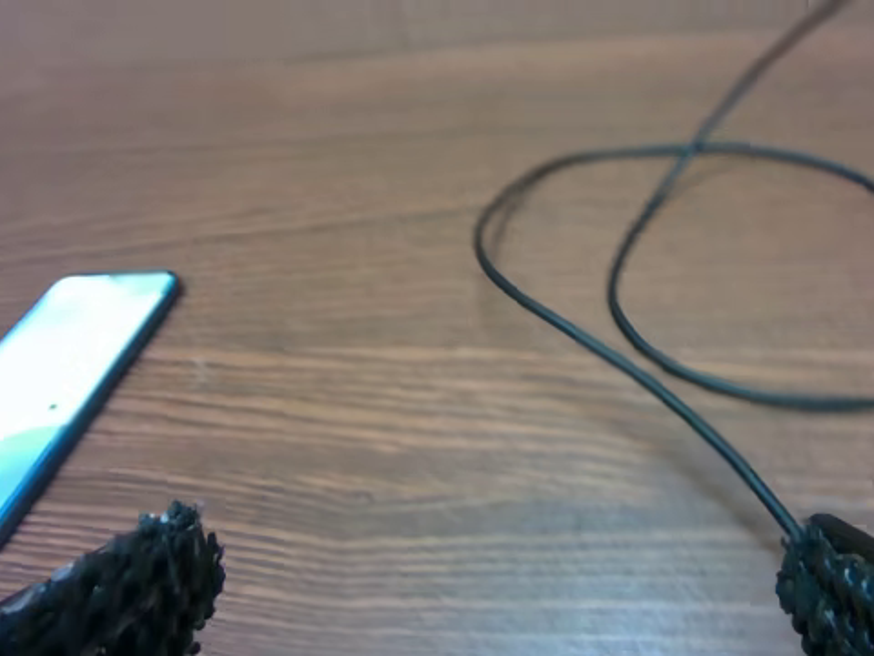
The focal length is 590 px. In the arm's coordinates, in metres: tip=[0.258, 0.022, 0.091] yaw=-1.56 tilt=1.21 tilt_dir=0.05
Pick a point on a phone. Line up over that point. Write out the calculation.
Phone: at (17, 412)
Spot straight below the gripper: below the picture
Gap right in the picture ≈ -0.233 m
Gap up in the picture ≈ 0.112 m
Picture right, in the arm's axes = (cos(yaw), sin(yaw)) = (cos(-1.56), sin(-1.56)) = (0.011, -1.000)
Picture up, in the arm's axes = (-sin(yaw), cos(yaw)) = (1.000, 0.011)
Move = gap right × picture right + gap up × picture up = -0.233 × (0.011, -1.000) + 0.112 × (1.000, 0.011) = (0.109, 0.234) m
New position = tip + move = (0.258, 0.022) + (0.109, 0.234) = (0.367, 0.256) m
Distance to move = √(0.109² + 0.234²) = 0.258 m
Lined up already (within 0.02 m)? 0.258 ≥ 0.02, so no
